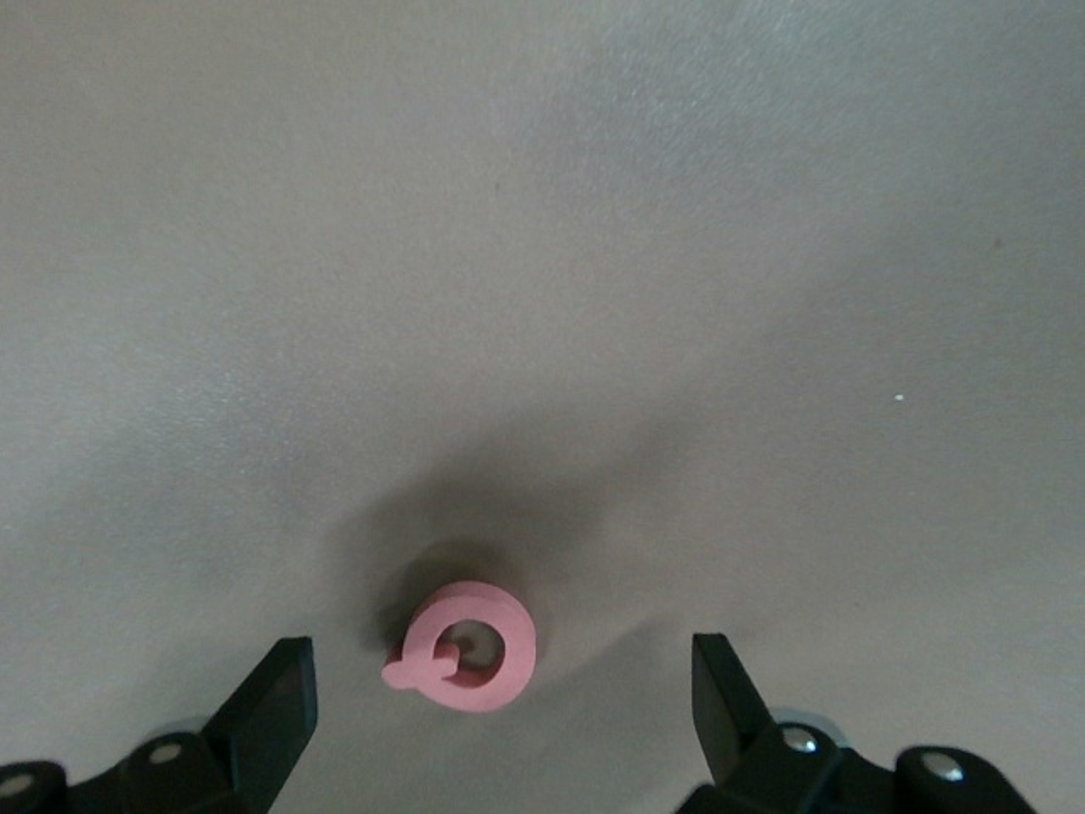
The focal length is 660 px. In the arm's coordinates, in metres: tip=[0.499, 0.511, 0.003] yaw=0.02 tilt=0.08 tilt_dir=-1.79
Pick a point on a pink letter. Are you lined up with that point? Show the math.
Pink letter: pixel (463, 645)
Where the gripper would land: (503, 648)
Offset right in the picture ≈ -0.010 m
Offset up in the picture ≈ 0.000 m
Picture right, in the arm's axes = (cos(yaw), sin(yaw)) = (cos(0.02), sin(0.02)) = (1.000, 0.020)
Picture up, in the arm's axes = (-sin(yaw), cos(yaw)) = (-0.020, 1.000)
Move = offset right × picture right + offset up × picture up = -0.010 × (1.000, 0.020) + 0.000 × (-0.020, 1.000) = (-0.010, 0.000) m
New position = tip + move = (0.499, 0.511) + (-0.010, 0.000) = (0.489, 0.511) m
Length of the move = √((-0.010)² + 0.000²) = 0.010 m
Lined up (within 0.02 m)? 0.010 < 0.02, so yes
